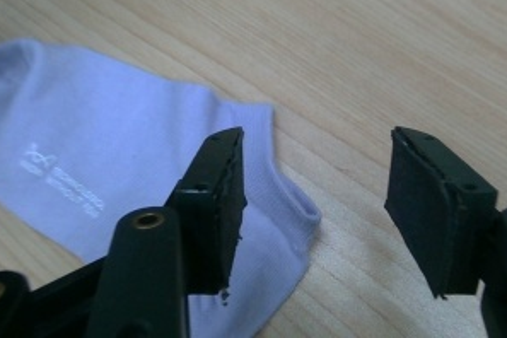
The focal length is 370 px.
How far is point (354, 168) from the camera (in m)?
0.15
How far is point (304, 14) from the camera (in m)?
0.19
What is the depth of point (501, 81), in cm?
16.1
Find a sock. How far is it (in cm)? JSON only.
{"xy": [96, 159], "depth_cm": 15.7}
